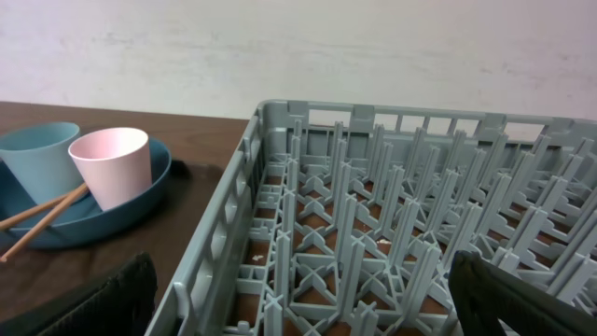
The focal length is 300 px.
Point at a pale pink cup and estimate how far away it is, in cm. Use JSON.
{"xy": [113, 160], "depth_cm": 30.1}
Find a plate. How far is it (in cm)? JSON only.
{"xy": [86, 224], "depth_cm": 28.4}
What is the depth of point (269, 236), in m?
0.33
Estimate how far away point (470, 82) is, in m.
0.55
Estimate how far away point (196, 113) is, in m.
0.64
